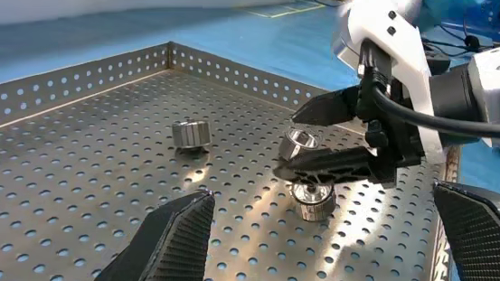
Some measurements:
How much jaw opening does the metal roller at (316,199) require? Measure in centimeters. That'd be about 3.0 cm.
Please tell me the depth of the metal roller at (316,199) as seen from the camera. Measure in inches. Roughly 10.7 in.
